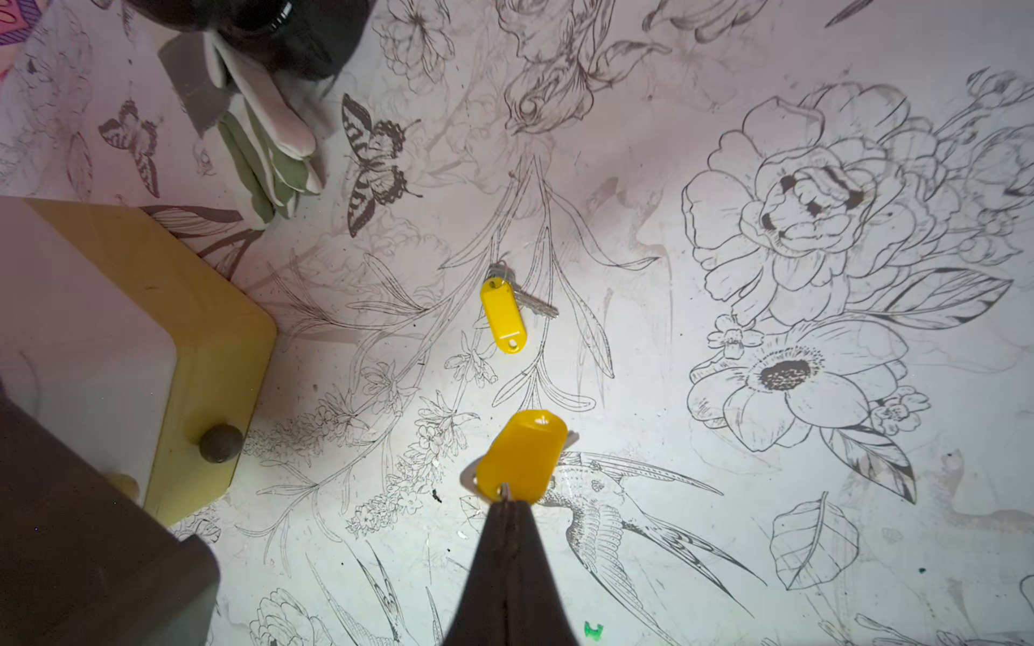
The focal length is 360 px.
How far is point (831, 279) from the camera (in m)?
0.184
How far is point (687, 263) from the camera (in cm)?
20.3
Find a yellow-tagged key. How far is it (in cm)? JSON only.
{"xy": [497, 292], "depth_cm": 23.5}
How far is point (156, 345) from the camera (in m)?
0.232
